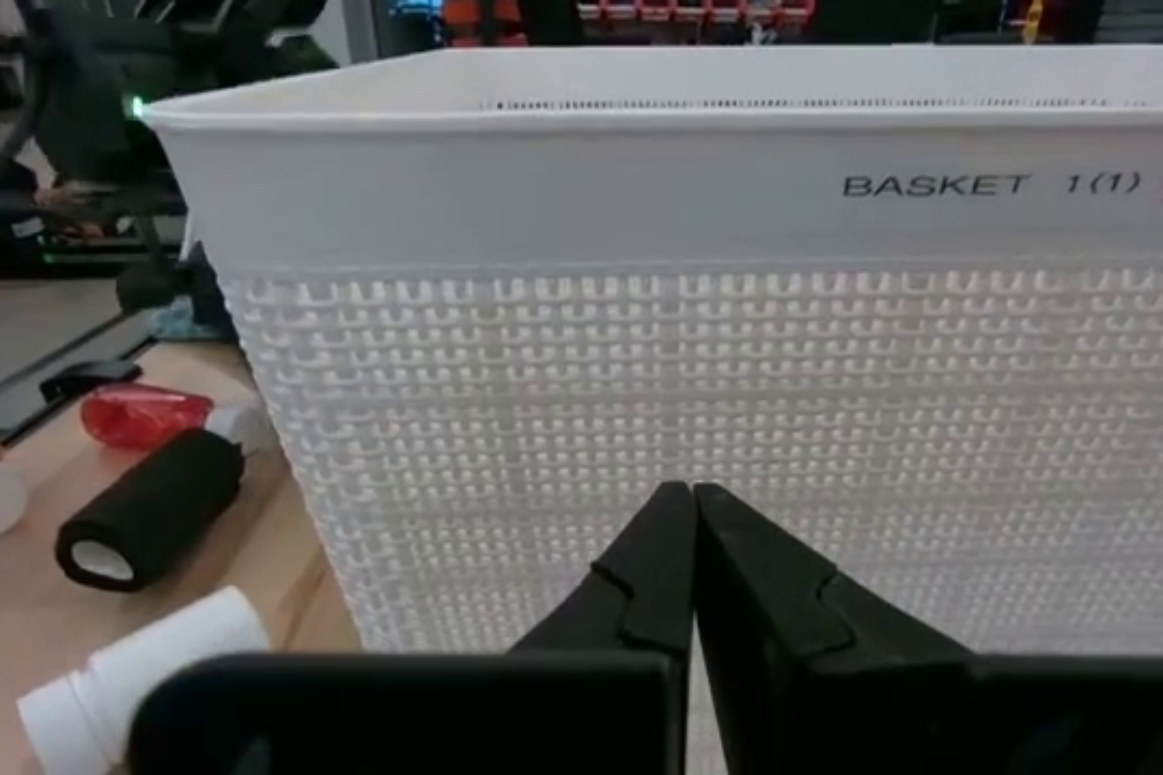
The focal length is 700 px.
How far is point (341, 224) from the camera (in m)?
0.100
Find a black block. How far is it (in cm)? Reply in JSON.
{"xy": [153, 506], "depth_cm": 31.6}
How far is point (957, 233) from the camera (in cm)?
10.4
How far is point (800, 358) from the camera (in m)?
0.115
